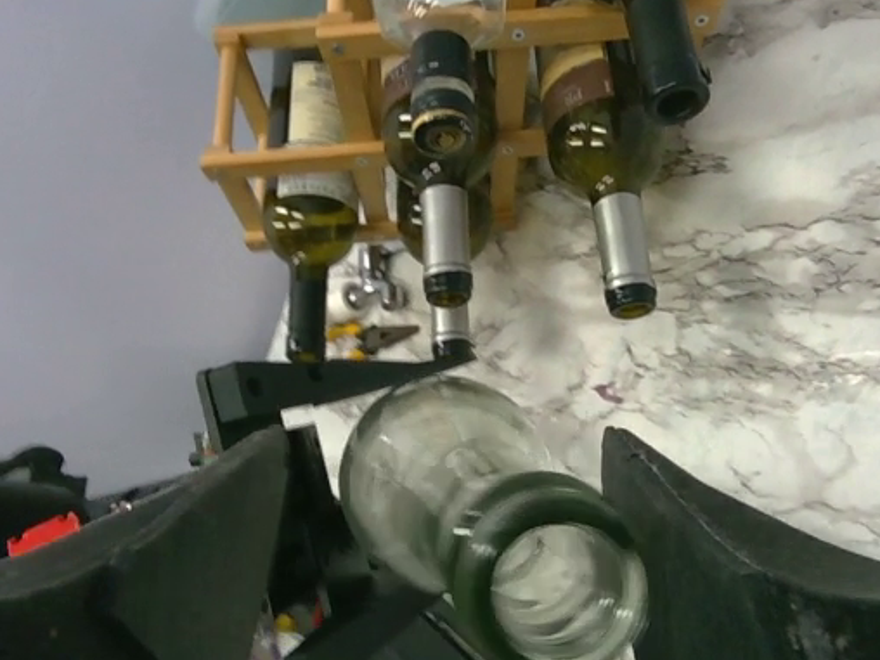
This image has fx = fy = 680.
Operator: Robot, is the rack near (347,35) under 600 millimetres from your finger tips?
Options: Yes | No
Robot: Yes
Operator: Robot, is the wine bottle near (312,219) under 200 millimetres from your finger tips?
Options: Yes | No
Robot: No
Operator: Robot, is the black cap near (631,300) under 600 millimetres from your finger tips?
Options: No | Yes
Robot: Yes
